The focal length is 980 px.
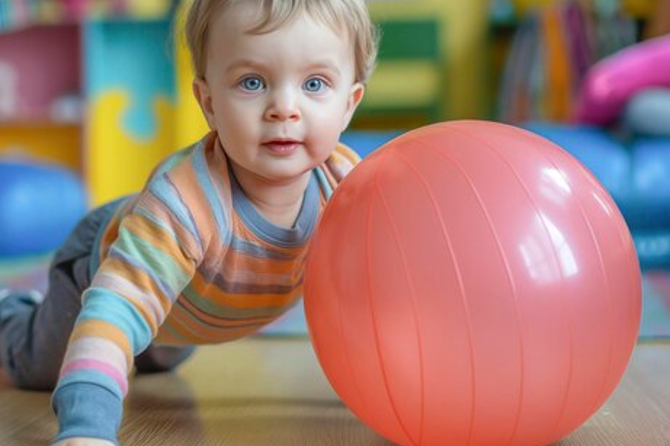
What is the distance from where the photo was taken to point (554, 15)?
4183 millimetres

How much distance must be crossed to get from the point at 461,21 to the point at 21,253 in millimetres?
2716

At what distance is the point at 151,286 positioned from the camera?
43.9 inches

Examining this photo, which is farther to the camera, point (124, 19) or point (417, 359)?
point (124, 19)

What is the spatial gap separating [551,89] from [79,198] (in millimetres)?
1978

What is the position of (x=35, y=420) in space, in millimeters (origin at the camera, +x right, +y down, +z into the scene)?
(-398, 263, 1298)

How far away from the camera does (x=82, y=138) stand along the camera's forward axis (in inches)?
198

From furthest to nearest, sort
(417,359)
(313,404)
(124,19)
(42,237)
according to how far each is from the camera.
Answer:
1. (124,19)
2. (42,237)
3. (313,404)
4. (417,359)

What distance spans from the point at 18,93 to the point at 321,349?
14.6ft

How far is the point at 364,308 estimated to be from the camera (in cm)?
100

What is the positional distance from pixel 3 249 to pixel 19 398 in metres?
2.05

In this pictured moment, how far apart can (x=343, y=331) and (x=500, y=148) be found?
255 mm

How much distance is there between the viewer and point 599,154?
9.22 ft

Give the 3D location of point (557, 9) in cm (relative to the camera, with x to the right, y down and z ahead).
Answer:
(95, -92, 423)

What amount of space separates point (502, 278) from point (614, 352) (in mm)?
164

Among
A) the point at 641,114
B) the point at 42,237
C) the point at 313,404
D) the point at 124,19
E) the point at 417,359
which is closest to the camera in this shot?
the point at 417,359

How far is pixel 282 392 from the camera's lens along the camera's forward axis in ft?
4.77

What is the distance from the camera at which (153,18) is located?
4753mm

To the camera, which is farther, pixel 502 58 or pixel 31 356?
pixel 502 58

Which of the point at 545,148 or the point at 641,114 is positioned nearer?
the point at 545,148

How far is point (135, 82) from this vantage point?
4819mm

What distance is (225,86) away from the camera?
113 cm

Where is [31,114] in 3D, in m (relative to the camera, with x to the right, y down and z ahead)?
(-1.54, -0.55, 4.92)
